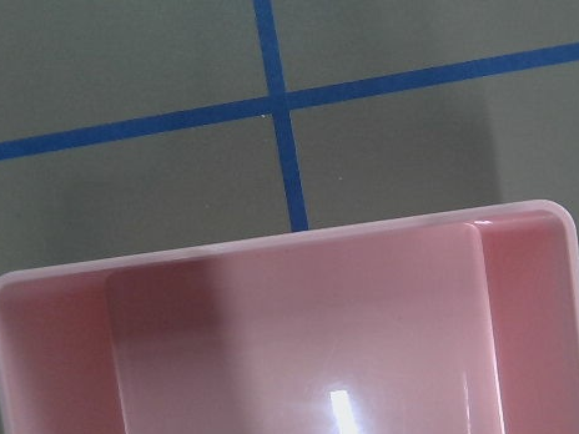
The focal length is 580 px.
- How far is point (429, 398) from me, looking through this camera? No need to be exact.
- 34 centimeters
- Checking: how far is point (141, 405) from my camera right now? No need to be exact.
- 35 centimeters
- Could you estimate how far point (142, 425) is from the camera? No need to be exact.
- 35 centimeters
